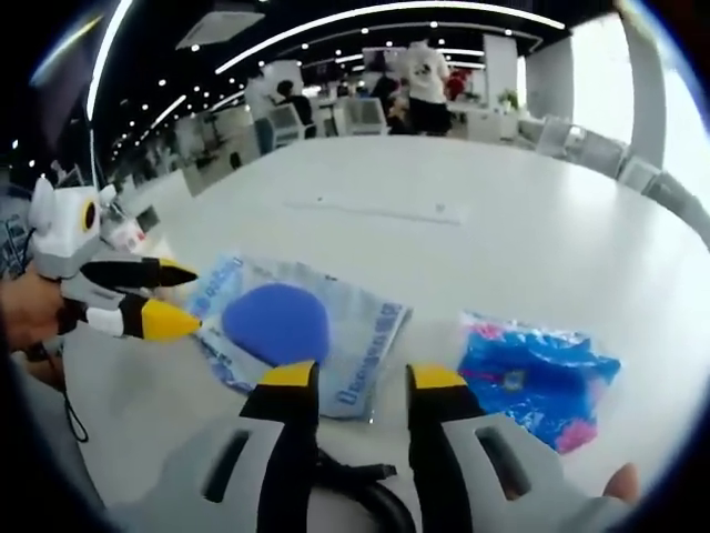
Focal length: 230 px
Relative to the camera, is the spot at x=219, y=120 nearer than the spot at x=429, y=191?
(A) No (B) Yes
A
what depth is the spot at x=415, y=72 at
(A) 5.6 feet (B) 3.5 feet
A
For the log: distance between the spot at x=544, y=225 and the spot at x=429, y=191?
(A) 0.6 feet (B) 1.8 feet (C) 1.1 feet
A
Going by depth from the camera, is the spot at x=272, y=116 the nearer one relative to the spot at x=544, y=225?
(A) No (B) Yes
A
